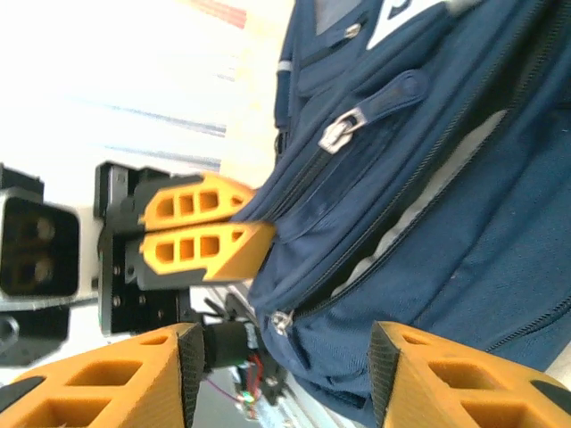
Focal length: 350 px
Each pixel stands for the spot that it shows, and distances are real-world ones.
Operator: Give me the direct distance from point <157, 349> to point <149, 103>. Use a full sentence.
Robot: As the crow flies, point <157, 349> to point <149, 103> is 672 millimeters.
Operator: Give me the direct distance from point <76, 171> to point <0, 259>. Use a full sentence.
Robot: As the crow flies, point <76, 171> to point <0, 259> is 580 millimeters.
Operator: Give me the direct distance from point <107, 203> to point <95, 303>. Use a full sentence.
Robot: As the crow flies, point <107, 203> to point <95, 303> is 53 millimeters.
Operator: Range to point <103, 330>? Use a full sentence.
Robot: The estimated depth of point <103, 330> from the camera is 159 millimeters.
